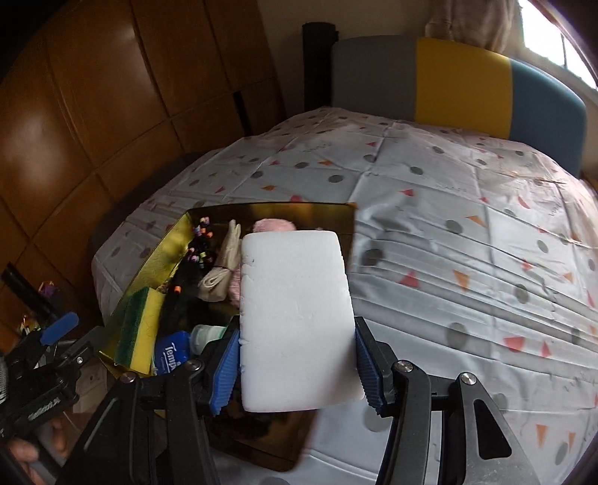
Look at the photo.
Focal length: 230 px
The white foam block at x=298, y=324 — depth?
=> 105 mm
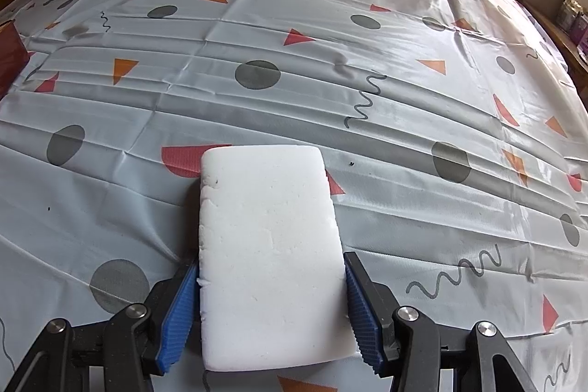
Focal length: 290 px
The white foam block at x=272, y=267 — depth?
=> 103 mm
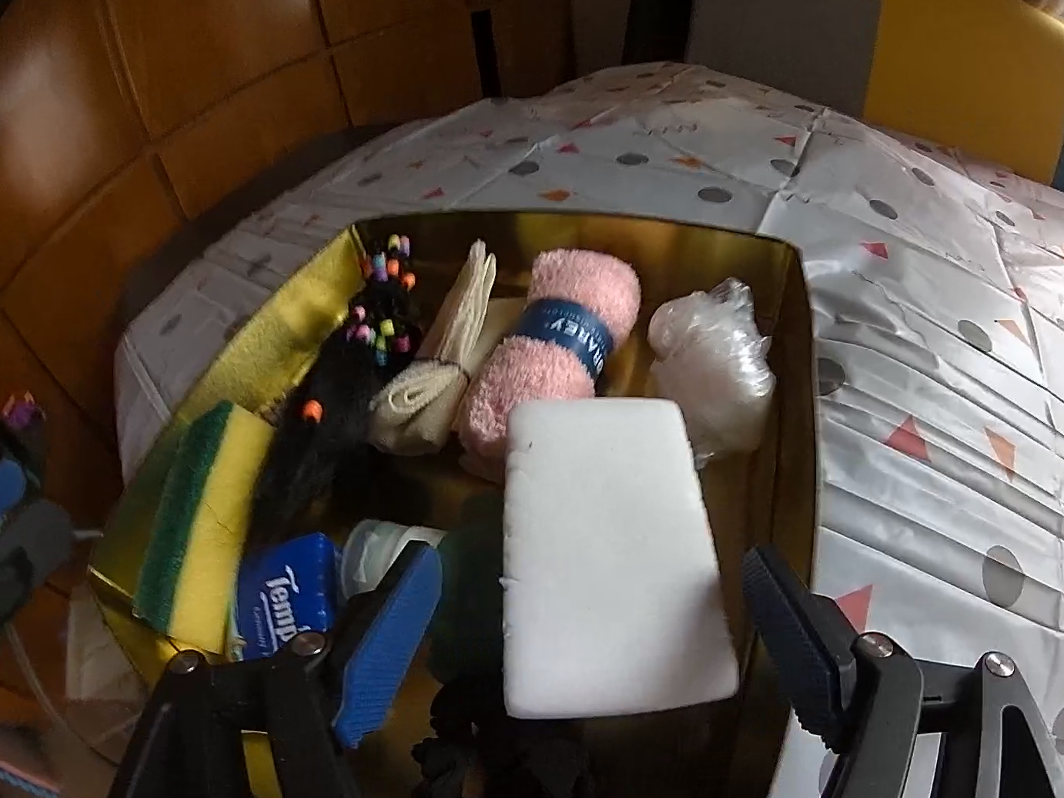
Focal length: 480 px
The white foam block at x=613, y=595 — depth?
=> 111 mm
